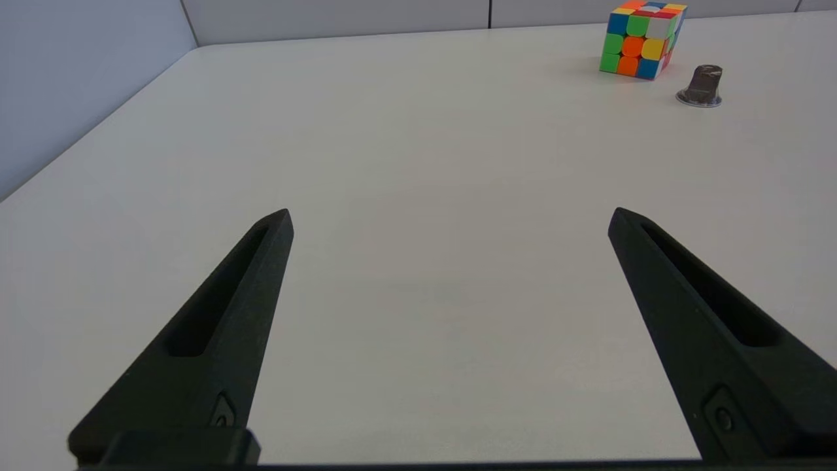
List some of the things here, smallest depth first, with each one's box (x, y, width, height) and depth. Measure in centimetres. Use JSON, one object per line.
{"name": "dark metal knob", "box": [675, 65, 48, 42], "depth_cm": 36.3}
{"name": "colorful rubik's cube", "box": [600, 0, 87, 79], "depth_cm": 40.4}

